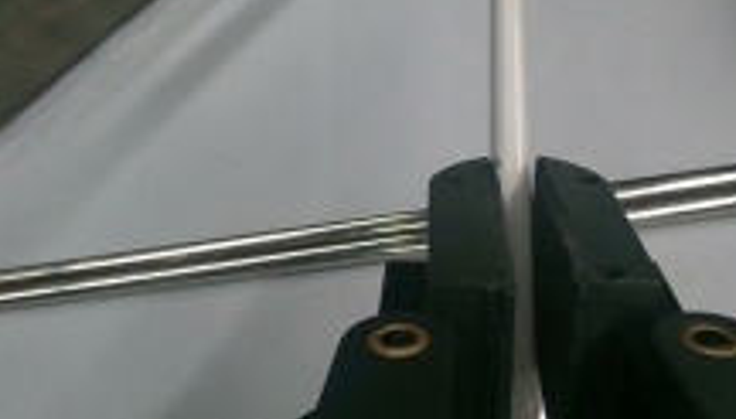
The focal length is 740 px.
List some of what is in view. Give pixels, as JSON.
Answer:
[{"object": "white chopstick", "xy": [509, 22]}]

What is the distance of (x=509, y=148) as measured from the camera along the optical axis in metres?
0.121

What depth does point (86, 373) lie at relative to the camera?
0.536 feet

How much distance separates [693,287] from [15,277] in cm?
16.2

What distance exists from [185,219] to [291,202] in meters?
0.025

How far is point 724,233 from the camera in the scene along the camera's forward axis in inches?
7.65

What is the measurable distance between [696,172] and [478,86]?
67 mm

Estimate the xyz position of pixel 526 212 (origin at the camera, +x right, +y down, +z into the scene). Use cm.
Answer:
(2.4, 0.0, 11.0)

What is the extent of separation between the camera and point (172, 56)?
0.683ft

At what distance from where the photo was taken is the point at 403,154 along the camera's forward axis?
199 mm

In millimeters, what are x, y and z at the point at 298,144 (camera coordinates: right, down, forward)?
(-18, -17, 197)

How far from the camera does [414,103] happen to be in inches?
8.17

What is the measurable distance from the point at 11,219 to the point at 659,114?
0.575 feet

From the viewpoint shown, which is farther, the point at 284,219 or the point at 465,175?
the point at 284,219

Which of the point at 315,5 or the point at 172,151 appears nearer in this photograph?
the point at 172,151

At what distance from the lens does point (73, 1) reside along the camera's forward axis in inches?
7.37

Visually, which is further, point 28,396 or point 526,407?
point 28,396

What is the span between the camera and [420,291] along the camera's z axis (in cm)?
8.7
